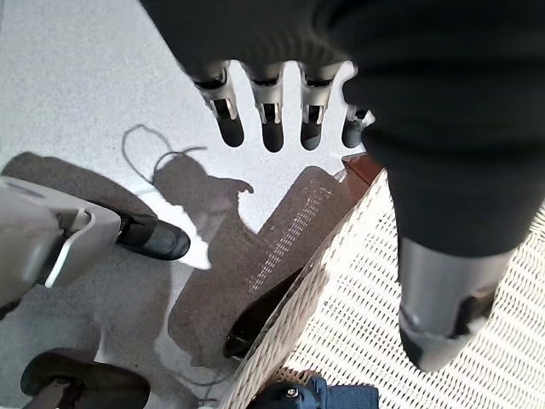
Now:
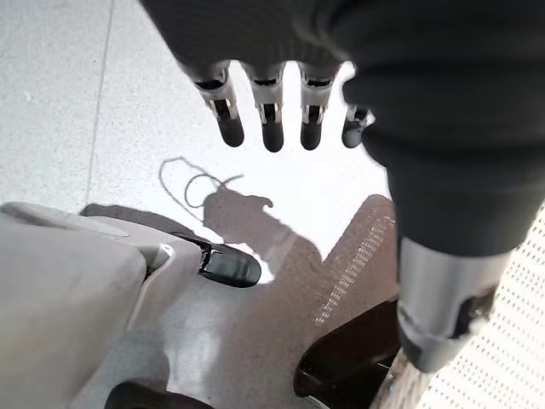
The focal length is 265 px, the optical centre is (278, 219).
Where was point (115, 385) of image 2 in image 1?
[32, 358]
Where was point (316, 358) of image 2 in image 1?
[247, 323]
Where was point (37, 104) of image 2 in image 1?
out of view
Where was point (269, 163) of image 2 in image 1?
[202, 127]
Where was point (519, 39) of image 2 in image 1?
on the gripper
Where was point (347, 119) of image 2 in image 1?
on the gripper
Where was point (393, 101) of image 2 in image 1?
on the gripper
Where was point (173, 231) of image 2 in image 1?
[92, 197]
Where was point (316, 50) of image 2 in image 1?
on the gripper
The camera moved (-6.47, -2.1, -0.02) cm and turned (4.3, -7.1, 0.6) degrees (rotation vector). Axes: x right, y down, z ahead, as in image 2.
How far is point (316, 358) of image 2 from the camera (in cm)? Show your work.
Match in image 1: (247, 323)
Lens distortion: small
With the camera's turn undone = (247, 323) rotated by (-4.3, 7.1, -0.6) degrees = (281, 346)
Parallax in x = 281 − 316 = -35 px
Pixels from centre = 281 − 278 = 3 px
Depth = (focal length × move right − pixels from centre × move ahead) ÷ parallax = (265 × (-6.47) − 3 × (-0.02)) ÷ (-35) = (-1714.55 − (-0.06)) ÷ (-35) = -1714.49 ÷ (-35) = 49.0 cm
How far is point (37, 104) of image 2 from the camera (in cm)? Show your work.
Match in image 1: out of view, so can't triangulate
Depth by eye ≈ 46.8 cm
